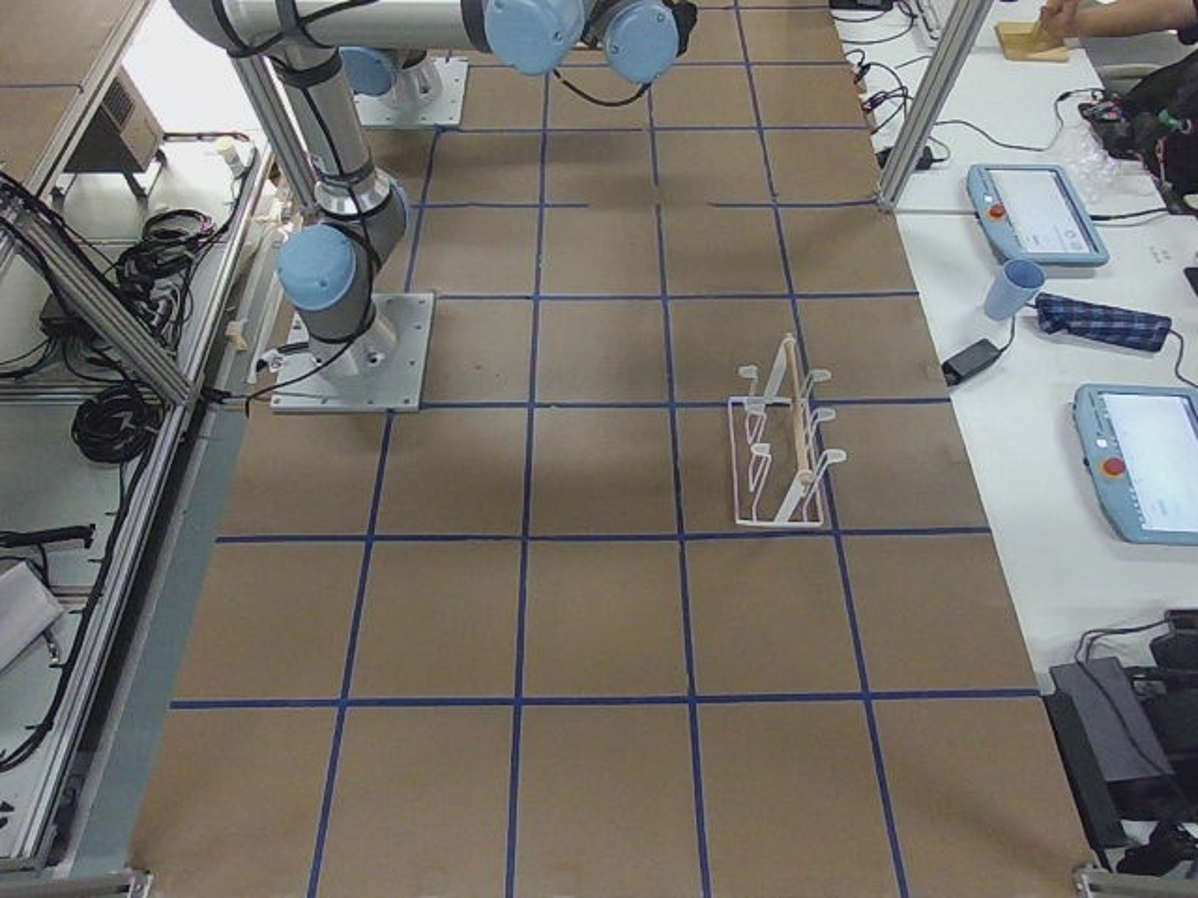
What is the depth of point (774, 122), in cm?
155.9
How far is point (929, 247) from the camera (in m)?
1.46
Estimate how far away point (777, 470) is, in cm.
111.6
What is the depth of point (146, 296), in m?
2.09
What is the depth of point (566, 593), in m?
1.02
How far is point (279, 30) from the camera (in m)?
0.67
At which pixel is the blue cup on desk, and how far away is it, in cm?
(1017, 281), 130.4 cm
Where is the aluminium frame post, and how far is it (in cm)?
(957, 42), 110.6 cm
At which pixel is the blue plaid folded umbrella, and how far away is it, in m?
(1056, 313), 1.331 m
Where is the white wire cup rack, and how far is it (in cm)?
(777, 463), 111.8 cm
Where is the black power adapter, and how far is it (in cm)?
(959, 365), 128.5 cm
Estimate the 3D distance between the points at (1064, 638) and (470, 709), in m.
0.90
